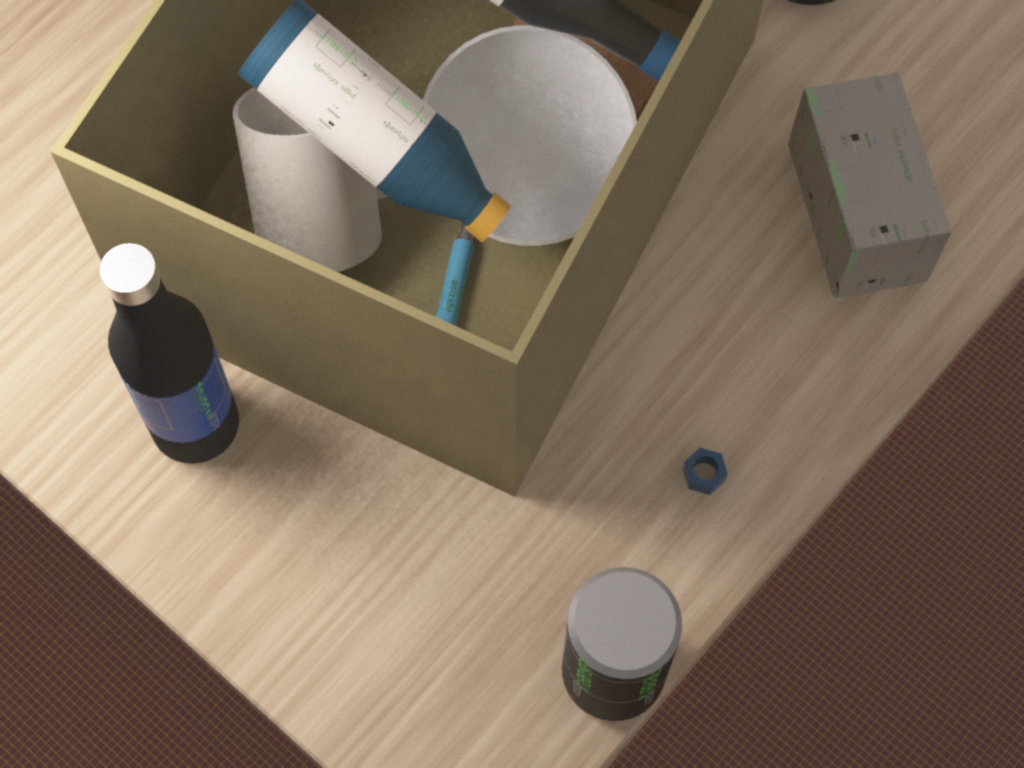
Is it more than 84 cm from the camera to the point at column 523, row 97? Yes.
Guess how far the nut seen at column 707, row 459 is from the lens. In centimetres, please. 117.7 cm.
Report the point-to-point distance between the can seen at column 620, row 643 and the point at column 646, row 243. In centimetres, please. 34.0 cm.
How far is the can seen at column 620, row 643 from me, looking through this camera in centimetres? 101.1 cm.
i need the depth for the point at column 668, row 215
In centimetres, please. 125.6 cm.
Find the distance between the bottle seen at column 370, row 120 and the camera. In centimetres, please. 107.6 cm.
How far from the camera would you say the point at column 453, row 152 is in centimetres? 109.2 cm.
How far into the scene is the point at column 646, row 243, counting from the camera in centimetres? 124.2 cm.
